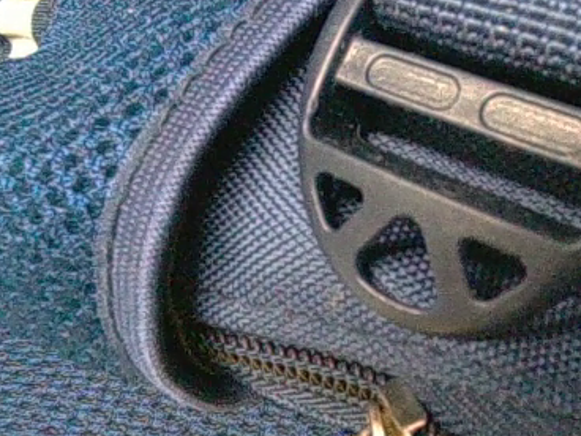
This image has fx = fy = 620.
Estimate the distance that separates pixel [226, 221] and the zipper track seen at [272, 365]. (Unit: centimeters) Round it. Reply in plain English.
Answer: The actual distance between pixel [226, 221] and the zipper track seen at [272, 365] is close to 2 centimeters.
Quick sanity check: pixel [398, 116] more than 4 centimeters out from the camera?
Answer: yes
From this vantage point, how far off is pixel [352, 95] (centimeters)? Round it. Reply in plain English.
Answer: The camera is separated from pixel [352, 95] by 6 centimeters.
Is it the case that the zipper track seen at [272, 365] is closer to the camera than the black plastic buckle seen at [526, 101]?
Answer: no
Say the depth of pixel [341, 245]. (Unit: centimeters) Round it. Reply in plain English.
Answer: The estimated depth of pixel [341, 245] from the camera is 6 centimeters.
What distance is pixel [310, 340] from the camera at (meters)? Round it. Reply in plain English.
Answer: Pixel [310, 340] lies at roughly 0.07 meters from the camera.
